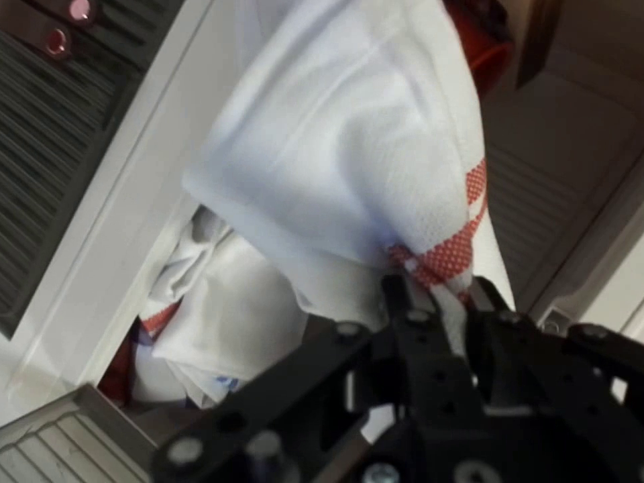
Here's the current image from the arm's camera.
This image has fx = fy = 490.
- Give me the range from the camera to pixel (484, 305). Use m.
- 0.138 meters
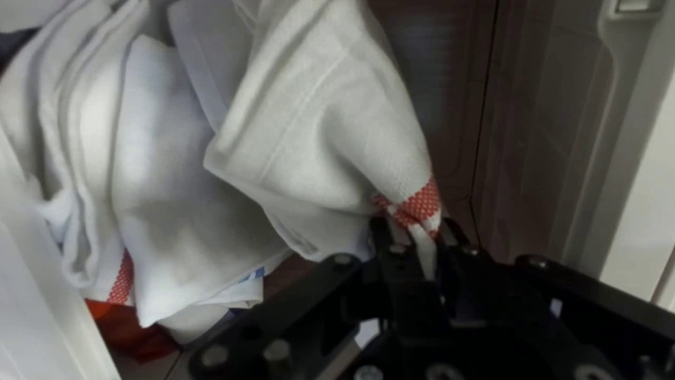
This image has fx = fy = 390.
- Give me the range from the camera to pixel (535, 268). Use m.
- 0.119 meters
